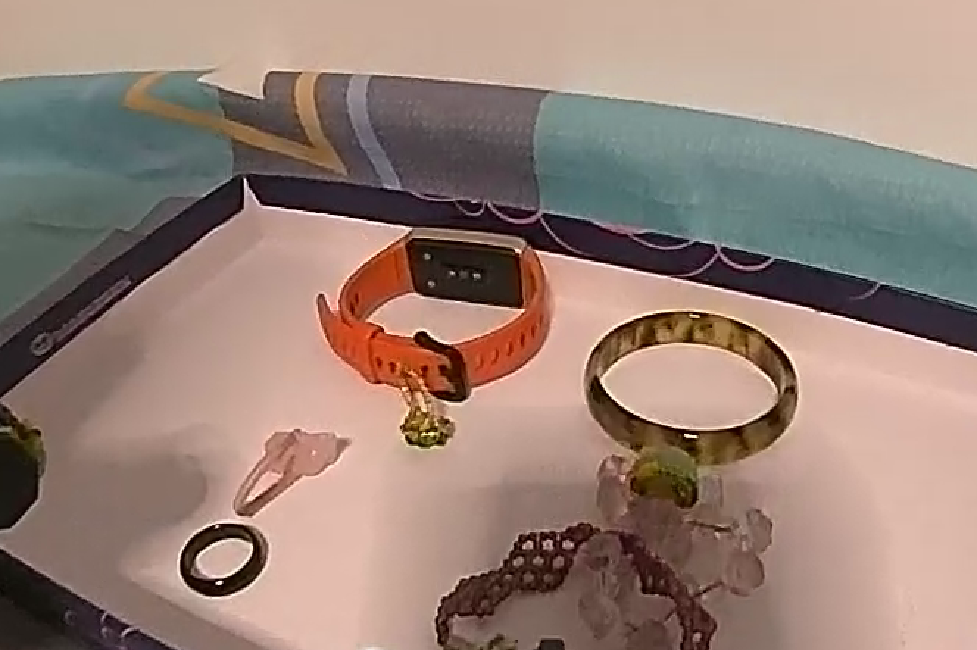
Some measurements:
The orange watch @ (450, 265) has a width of 69 millimeters.
